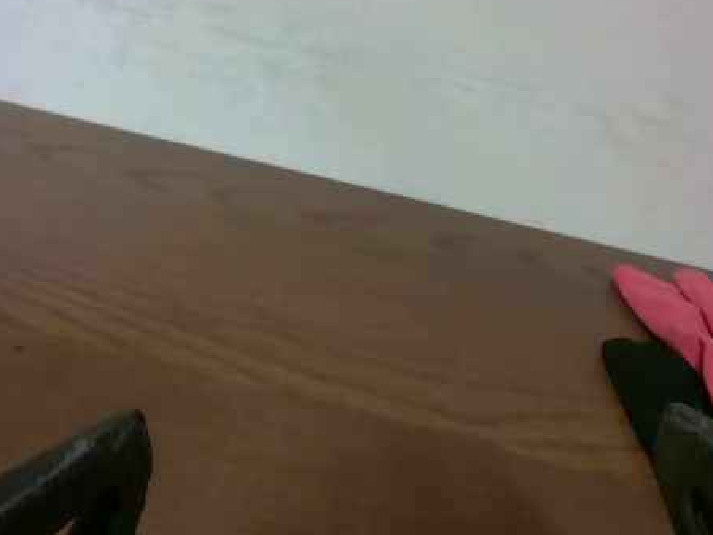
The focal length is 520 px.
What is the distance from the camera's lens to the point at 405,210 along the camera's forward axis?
0.580 metres

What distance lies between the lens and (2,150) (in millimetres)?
557

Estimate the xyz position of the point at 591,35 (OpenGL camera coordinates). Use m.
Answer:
(0.232, 0.229, -0.488)

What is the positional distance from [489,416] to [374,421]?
3.05 inches

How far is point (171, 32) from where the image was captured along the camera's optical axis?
581mm

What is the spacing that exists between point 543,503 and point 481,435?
0.053 m

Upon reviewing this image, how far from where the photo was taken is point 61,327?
13.80 inches

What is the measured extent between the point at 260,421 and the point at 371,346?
102 mm

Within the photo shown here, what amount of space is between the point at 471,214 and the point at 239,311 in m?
0.322

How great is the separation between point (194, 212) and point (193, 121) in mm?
177

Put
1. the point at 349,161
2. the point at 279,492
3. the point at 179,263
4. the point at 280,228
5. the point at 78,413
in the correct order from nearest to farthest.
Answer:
1. the point at 279,492
2. the point at 78,413
3. the point at 179,263
4. the point at 280,228
5. the point at 349,161

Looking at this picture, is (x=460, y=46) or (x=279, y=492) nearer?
(x=279, y=492)

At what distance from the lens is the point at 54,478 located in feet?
0.243

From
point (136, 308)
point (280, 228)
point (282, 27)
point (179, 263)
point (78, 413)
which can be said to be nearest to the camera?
point (78, 413)

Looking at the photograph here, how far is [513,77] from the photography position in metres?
0.523

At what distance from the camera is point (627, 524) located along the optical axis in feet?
0.913

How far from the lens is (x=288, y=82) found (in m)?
0.578

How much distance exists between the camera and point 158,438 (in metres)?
0.288

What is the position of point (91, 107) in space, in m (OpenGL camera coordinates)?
(-0.321, 0.195, -0.649)

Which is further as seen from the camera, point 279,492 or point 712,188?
point 712,188

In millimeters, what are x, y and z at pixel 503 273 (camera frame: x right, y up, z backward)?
(145, -6, -498)

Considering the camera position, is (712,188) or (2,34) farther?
(2,34)

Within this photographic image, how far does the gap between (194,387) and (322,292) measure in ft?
0.445
